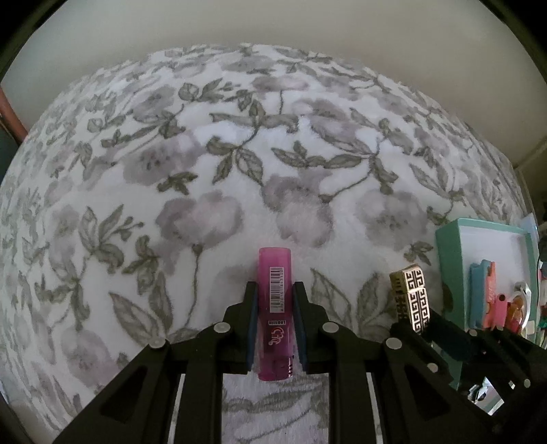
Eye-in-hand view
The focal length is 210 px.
What distance is the pink lighter at pixel x=275, y=314 from the camera at? Report lengths in m. Format: JSON
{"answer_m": 0.116}
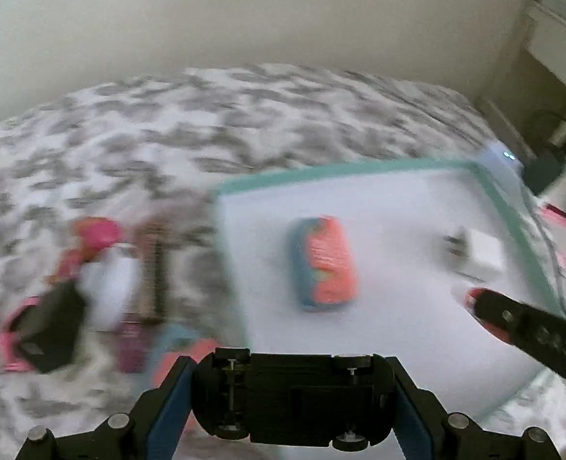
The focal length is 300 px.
What distance is the black toy car at pixel x=294, y=399 from the camera at? Report lengths in m. Format: JSON
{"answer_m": 0.090}
